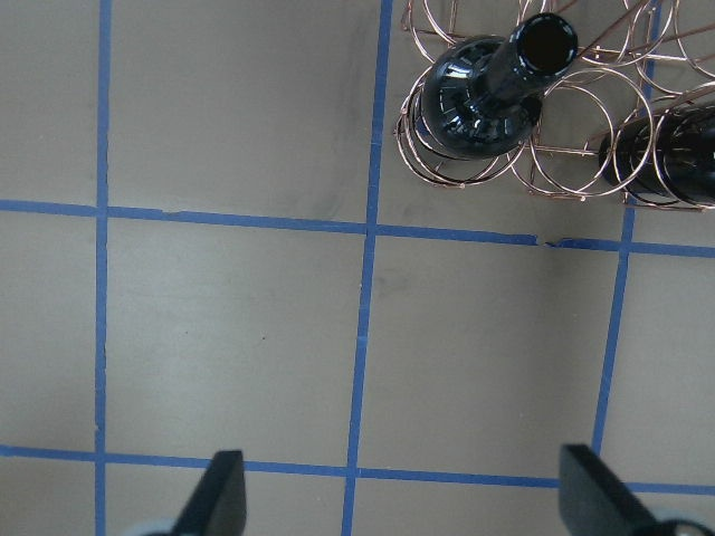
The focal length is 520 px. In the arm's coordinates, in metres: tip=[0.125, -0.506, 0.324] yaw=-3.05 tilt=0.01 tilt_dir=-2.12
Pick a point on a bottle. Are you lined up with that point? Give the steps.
Bottle: pixel (483, 92)
Spot straight below the gripper: (371, 301)
Error right in the image ≈ 0.055 m
Error up in the image ≈ 0.141 m
Image right, in the arm's axes = (cos(yaw), sin(yaw)) = (cos(-3.05), sin(-3.05)) = (-0.996, -0.091)
Image up, in the arm's axes = (-sin(yaw), cos(yaw)) = (0.091, -0.996)
Move = error right × image right + error up × image up = 0.055 × (-0.996, -0.091) + 0.141 × (0.091, -0.996) = (-0.042, -0.145) m
New position = tip + move = (0.125, -0.506) + (-0.042, -0.145) = (0.083, -0.651) m
Distance to move = √((-0.042)² + (-0.145)²) = 0.151 m
Lined up (within 0.02 m)? 0.151 ≥ 0.02, so no
